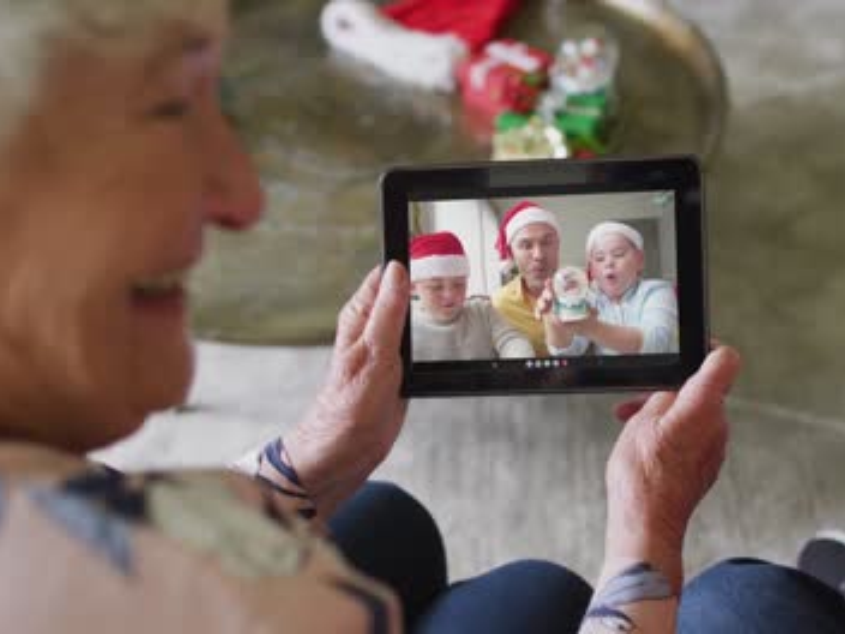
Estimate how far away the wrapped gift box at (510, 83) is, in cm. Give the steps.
Endpoints: (457, 77), (547, 77)
Physical size ≈ 11.8 cm
Size in pixels = 547 - 457 = 90 px
Focal length ≈ 1260 px
Distance from the camera = focal length × physical size / size in pixels = 1260 × 11.8 / 90 = 165.2 cm
